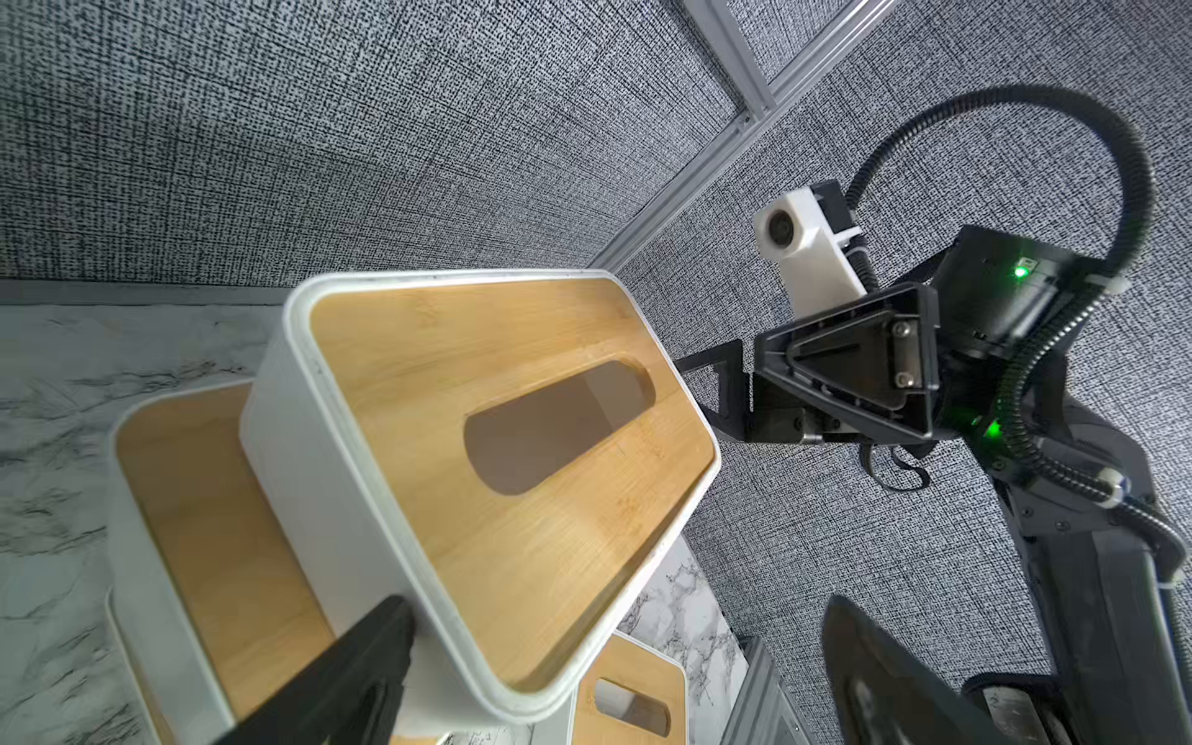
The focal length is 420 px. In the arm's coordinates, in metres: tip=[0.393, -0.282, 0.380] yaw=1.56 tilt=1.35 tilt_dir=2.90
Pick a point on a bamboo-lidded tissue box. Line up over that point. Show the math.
Bamboo-lidded tissue box: at (444, 451)
Going straight down, the gripper lands at: (538, 641)
Offset right in the image ≈ -0.039 m
Offset up in the image ≈ 0.035 m
Image right, in the arm's axes = (cos(yaw), sin(yaw)) = (cos(1.56), sin(1.56)) = (0.011, 1.000)
Image up, in the arm's axes = (-sin(yaw), cos(yaw)) = (-1.000, 0.011)
Move = offset right · image right + offset up · image up = -0.039 · (0.011, 1.000) + 0.035 · (-1.000, 0.011) = (-0.035, -0.039) m
Goal = tip + move = (0.393, -0.282) + (-0.035, -0.039) = (0.358, -0.321) m
Distance to move = √((-0.035)² + (-0.039)²) = 0.052 m
Lined up already (within 0.02 m)? 0.052 ≥ 0.02, so no
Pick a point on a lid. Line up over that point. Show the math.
Lid: at (441, 355)
Going straight down, the gripper lands at: (538, 641)
Offset right in the image ≈ -0.050 m
Offset up in the image ≈ 0.061 m
Image right, in the arm's axes = (cos(yaw), sin(yaw)) = (cos(1.56), sin(1.56)) = (0.011, 1.000)
Image up, in the arm's axes = (-sin(yaw), cos(yaw)) = (-1.000, 0.011)
Move = offset right · image right + offset up · image up = -0.050 · (0.011, 1.000) + 0.061 · (-1.000, 0.011) = (-0.062, -0.049) m
Goal = tip + move = (0.393, -0.282) + (-0.062, -0.049) = (0.331, -0.331) m
Distance to move = √((-0.062)² + (-0.049)²) = 0.079 m
Lined up already (within 0.02 m)? 0.079 ≥ 0.02, so no
